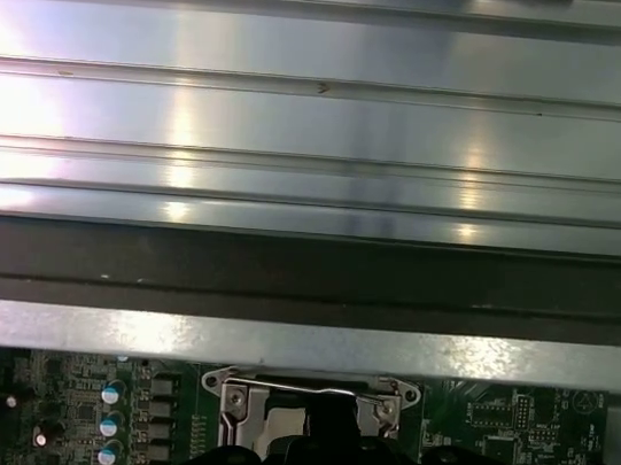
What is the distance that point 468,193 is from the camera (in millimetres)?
251

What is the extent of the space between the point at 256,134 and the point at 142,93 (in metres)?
0.064

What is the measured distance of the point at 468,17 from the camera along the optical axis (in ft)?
0.789

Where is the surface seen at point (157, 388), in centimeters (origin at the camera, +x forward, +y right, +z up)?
(20.6, -7.0, -7.2)

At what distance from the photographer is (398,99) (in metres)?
0.247

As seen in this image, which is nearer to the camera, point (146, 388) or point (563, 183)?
point (146, 388)

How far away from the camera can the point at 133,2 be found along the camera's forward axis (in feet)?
0.761

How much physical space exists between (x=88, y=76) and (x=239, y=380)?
17.5 centimetres

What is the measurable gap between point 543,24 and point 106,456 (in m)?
0.305

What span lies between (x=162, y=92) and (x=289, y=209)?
0.092m

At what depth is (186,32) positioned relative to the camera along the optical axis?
235 millimetres

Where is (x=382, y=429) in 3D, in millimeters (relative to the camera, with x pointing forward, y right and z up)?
(208, 33, -91)

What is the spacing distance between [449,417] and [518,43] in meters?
0.195

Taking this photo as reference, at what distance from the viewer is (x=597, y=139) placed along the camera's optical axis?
250mm

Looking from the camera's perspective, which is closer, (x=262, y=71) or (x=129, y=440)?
(x=129, y=440)

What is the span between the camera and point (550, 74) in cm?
24.4

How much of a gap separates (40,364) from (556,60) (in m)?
0.301

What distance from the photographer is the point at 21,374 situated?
0.208 metres

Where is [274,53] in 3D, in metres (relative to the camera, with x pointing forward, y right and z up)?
(0.239, -0.019, 0.094)

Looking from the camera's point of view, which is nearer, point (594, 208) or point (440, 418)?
point (440, 418)

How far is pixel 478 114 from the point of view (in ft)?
0.815
